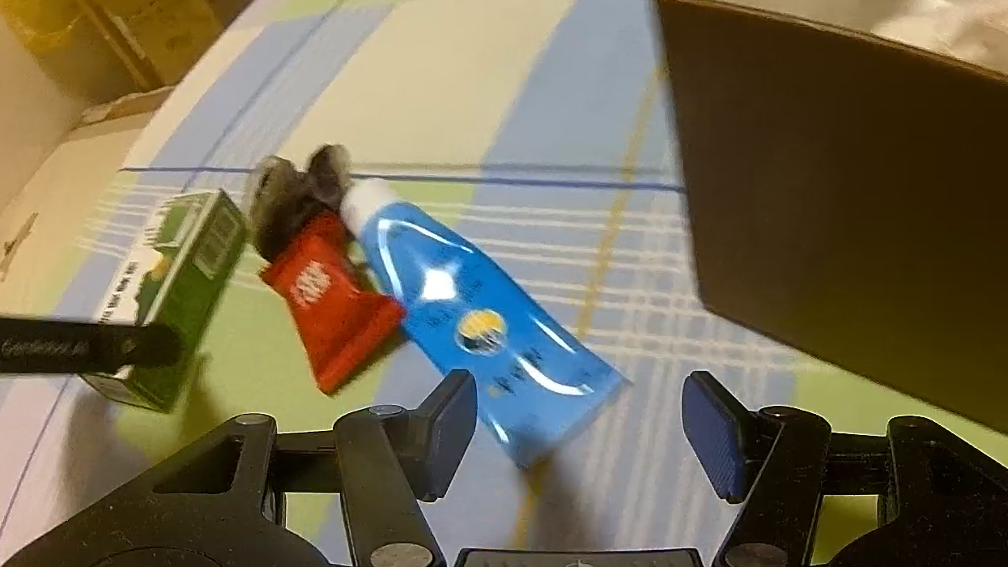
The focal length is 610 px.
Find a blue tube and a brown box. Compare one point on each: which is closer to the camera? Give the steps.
Blue tube: pixel (541, 385), depth ~ 20.0 cm
Brown box: pixel (973, 239), depth ~ 11.0 cm
Compare the depths: 11.0 < 20.0
Answer: brown box
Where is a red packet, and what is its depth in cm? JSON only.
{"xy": [343, 323], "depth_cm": 21.5}
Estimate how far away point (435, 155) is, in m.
0.294
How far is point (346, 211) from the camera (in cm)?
24.7
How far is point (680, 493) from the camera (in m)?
0.169
